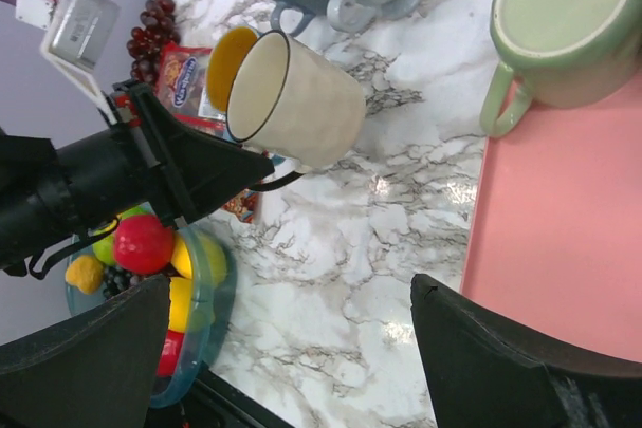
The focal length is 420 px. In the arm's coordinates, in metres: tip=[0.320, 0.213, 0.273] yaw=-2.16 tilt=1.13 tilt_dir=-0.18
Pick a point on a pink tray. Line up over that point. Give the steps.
Pink tray: pixel (553, 261)
Going straight down, the gripper lands at: (496, 276)
Error right in the picture ~ 0.042 m
Error up in the picture ~ 0.011 m
Picture right, in the arm's axes = (cos(yaw), sin(yaw)) = (cos(-2.16), sin(-2.16)) = (-0.556, -0.831)
Picture up, in the arm's axes = (-sin(yaw), cos(yaw)) = (0.831, -0.556)
Move = error right * picture right + error up * picture up = 0.042 * (-0.556, -0.831) + 0.011 * (0.831, -0.556) = (-0.014, -0.041) m
New position = tip + move = (0.320, 0.213) + (-0.014, -0.041) = (0.306, 0.172) m
Distance to move = sqrt((-0.014)**2 + (-0.041)**2) = 0.043 m
Lined up before the move (within 0.02 m)? 0.043 >= 0.02, so no
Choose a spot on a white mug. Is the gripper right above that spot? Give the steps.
White mug: pixel (295, 106)
Going straight down, the gripper lands at: (496, 276)
Error right in the picture ~ -0.087 m
Error up in the picture ~ 0.122 m
Picture right, in the arm's axes = (cos(yaw), sin(yaw)) = (cos(-2.16), sin(-2.16)) = (-0.556, -0.831)
Picture up, in the arm's axes = (-sin(yaw), cos(yaw)) = (0.831, -0.556)
Move = error right * picture right + error up * picture up = -0.087 * (-0.556, -0.831) + 0.122 * (0.831, -0.556) = (0.150, 0.004) m
New position = tip + move = (0.320, 0.213) + (0.150, 0.004) = (0.470, 0.217) m
Distance to move = sqrt(0.150**2 + 0.004**2) = 0.150 m
Lined up (within 0.02 m)? 0.150 >= 0.02, so no
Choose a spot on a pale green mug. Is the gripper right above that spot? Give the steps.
Pale green mug: pixel (565, 31)
Going straight down, the gripper lands at: (496, 276)
Error right in the picture ~ 0.073 m
Error up in the picture ~ 0.143 m
Picture right, in the arm's axes = (cos(yaw), sin(yaw)) = (cos(-2.16), sin(-2.16)) = (-0.556, -0.831)
Picture up, in the arm's axes = (-sin(yaw), cos(yaw)) = (0.831, -0.556)
Move = error right * picture right + error up * picture up = 0.073 * (-0.556, -0.831) + 0.143 * (0.831, -0.556) = (0.078, -0.140) m
New position = tip + move = (0.320, 0.213) + (0.078, -0.140) = (0.398, 0.073) m
Distance to move = sqrt(0.078**2 + (-0.140)**2) = 0.160 m
Lined up (within 0.02 m)? 0.160 >= 0.02, so no
